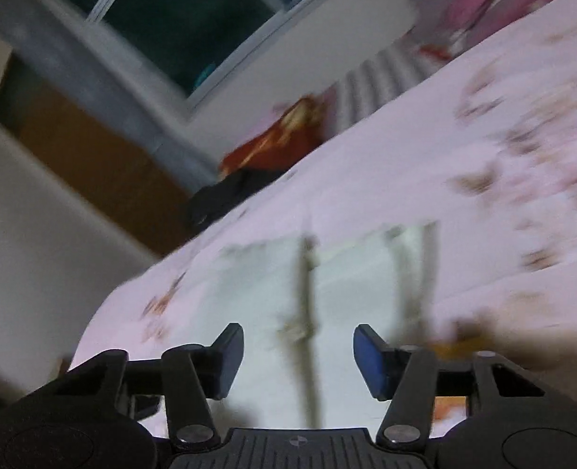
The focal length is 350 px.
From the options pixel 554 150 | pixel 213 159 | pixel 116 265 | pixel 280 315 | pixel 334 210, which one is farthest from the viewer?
pixel 116 265

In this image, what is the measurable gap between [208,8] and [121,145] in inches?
43.35

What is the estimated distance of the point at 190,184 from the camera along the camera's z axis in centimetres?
221.3

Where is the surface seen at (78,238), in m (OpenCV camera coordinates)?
(-1.735, 0.019, 2.550)

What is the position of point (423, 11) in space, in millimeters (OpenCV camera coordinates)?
(562, -958, 1204)

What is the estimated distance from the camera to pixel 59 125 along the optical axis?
2.14 meters

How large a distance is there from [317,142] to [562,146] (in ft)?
3.72

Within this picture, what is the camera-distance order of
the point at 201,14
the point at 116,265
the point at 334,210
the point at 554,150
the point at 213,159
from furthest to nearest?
the point at 116,265 > the point at 213,159 > the point at 201,14 > the point at 334,210 > the point at 554,150

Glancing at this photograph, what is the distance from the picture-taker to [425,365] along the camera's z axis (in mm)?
82

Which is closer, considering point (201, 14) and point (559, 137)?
point (559, 137)

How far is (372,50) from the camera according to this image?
5.553 ft

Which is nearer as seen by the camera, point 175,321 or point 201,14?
point 175,321

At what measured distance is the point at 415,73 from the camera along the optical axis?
1164 millimetres

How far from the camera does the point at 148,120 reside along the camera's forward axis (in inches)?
79.69

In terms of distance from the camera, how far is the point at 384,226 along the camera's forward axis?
0.32 m

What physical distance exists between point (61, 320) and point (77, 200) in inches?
40.42

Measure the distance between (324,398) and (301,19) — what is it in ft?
6.28

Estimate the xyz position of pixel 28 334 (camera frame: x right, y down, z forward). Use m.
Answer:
(-1.851, 0.679, 1.923)

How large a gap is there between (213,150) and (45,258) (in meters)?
1.56

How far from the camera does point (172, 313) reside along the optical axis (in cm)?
54.6

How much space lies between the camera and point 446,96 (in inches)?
14.71

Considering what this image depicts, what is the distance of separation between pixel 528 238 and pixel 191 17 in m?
2.12
